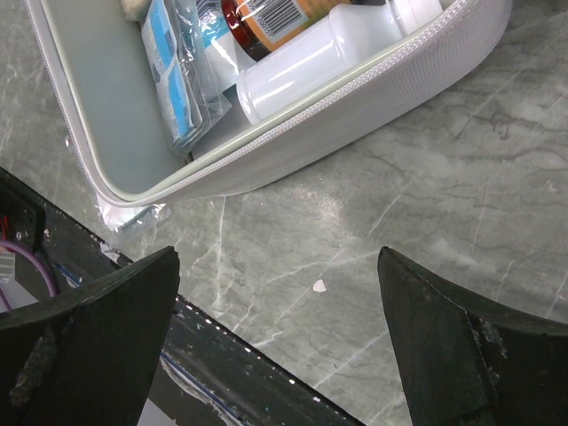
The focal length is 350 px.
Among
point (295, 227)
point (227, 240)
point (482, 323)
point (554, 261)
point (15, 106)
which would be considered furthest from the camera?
point (15, 106)

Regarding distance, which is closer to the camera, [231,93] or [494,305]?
[494,305]

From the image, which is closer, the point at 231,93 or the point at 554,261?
the point at 554,261

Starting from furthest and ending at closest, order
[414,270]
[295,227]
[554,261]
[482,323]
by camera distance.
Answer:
[295,227]
[554,261]
[414,270]
[482,323]

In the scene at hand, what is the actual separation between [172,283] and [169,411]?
0.245 m

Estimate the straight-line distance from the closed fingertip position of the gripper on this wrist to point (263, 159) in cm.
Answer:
4.5

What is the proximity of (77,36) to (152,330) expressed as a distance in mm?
197

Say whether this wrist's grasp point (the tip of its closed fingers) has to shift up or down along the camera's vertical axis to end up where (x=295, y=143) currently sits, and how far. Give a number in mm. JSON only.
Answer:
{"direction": "up", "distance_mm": 49}

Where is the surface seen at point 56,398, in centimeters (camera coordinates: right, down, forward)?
(-4.9, 3.9, 7.3)

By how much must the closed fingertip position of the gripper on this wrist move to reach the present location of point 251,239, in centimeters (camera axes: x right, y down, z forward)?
(-2.3, 0.2, 10.5)

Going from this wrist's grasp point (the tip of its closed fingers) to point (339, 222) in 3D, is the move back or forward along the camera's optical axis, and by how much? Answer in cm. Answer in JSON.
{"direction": "forward", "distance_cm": 6.9}

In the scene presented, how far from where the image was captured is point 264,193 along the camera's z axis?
24.4 centimetres

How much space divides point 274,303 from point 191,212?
9.9 cm

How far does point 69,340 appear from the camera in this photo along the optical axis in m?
0.076

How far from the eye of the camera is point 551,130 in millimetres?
160

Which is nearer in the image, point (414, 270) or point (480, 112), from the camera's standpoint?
point (414, 270)

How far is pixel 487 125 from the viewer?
173mm

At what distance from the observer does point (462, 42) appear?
0.122 meters

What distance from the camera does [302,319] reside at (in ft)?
0.789

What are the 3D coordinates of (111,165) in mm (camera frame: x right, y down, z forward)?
(-106, -27, 206)

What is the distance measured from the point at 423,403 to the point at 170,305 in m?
0.096

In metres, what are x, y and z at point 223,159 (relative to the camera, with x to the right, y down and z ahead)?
(-0.029, -0.022, 0.149)

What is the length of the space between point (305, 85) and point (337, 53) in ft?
0.068

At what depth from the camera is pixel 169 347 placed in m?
0.313

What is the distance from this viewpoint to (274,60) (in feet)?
0.572

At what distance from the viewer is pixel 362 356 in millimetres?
222

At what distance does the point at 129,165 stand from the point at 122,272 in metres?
0.123
